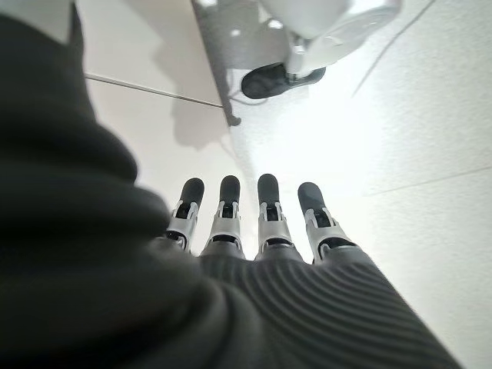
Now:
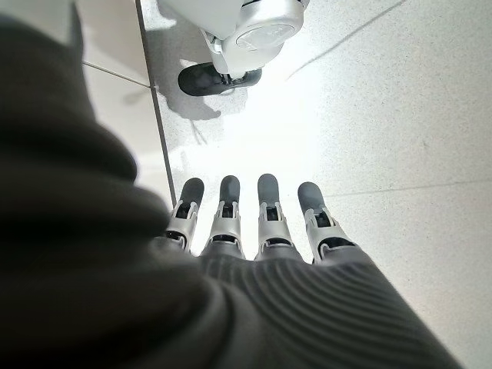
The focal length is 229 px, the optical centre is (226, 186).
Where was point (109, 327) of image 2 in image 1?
on the gripper
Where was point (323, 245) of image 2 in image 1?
on the gripper
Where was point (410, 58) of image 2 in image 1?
out of view
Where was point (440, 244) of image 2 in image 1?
out of view
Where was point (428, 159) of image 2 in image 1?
out of view
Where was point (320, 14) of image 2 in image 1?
out of view
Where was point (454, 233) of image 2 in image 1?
out of view
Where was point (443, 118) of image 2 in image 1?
out of view
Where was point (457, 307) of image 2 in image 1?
out of view
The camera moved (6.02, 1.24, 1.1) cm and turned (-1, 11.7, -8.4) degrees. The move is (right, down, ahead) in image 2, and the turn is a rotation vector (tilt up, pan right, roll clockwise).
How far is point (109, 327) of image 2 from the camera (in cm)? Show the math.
Match in image 1: it moves with the camera, so can't triangulate
Depth ≈ 4.5 cm
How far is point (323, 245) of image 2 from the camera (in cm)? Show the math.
Match in image 1: it moves with the camera, so can't triangulate
Depth ≈ 8.8 cm
